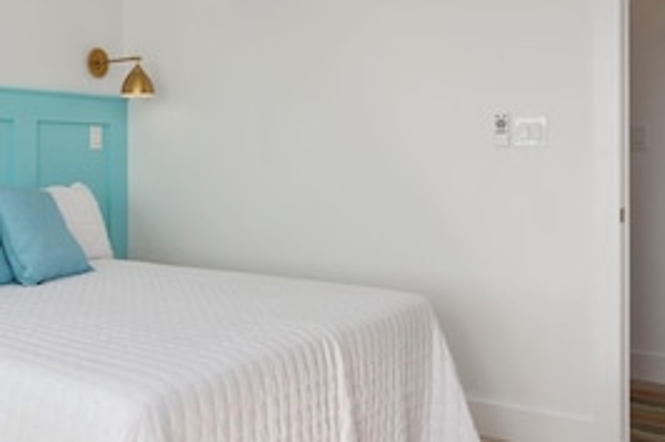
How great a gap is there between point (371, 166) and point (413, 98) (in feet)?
1.14

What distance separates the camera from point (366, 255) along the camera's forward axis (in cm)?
361

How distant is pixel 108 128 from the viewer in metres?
4.11

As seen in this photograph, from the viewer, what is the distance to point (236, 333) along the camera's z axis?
2.15 m

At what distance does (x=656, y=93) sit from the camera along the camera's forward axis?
424cm

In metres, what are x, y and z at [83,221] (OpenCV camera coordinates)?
(-1.08, 0.00, 3.38)

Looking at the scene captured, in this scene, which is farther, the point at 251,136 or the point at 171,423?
the point at 251,136

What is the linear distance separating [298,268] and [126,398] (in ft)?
7.18

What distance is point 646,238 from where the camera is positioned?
4.33 m

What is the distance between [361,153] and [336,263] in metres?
0.51

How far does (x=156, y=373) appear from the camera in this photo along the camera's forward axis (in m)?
1.78

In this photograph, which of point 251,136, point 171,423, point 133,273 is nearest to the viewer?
point 171,423

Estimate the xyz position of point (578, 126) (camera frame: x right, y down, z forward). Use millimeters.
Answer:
(891, -366, 3150)

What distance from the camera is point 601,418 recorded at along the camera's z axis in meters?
3.21

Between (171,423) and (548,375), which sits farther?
(548,375)

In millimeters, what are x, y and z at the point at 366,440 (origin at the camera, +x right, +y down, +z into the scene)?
(77, 607, 2371)

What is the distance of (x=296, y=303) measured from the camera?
8.41 feet

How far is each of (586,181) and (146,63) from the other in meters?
2.26

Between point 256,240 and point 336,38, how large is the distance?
1042 mm

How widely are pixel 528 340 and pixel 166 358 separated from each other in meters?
1.83

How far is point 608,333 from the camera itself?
316 cm

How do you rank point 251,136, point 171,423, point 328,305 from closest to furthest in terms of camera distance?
point 171,423 → point 328,305 → point 251,136

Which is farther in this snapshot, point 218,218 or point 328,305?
point 218,218
